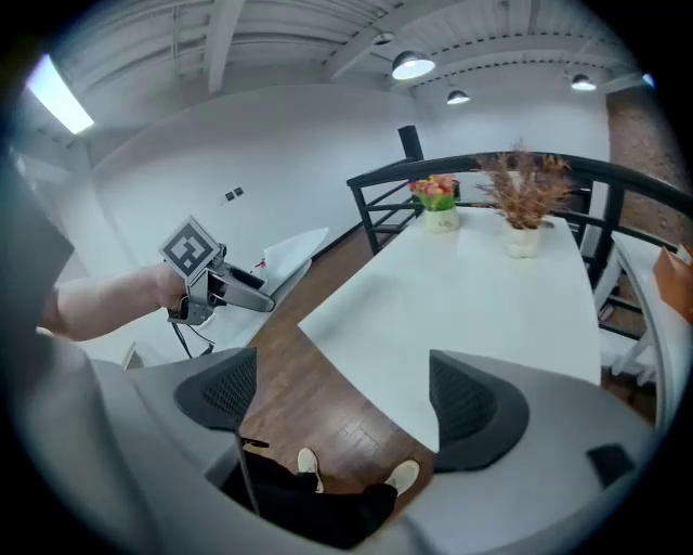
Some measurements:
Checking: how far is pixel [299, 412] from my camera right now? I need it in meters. Estimated at 0.920 m.
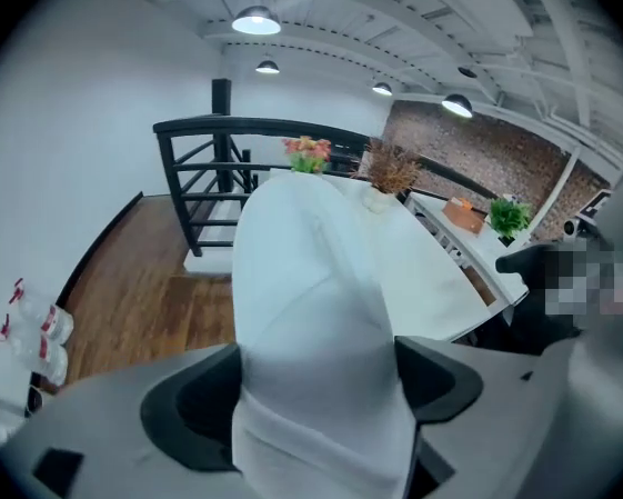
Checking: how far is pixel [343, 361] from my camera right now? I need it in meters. Estimated at 0.069 m.
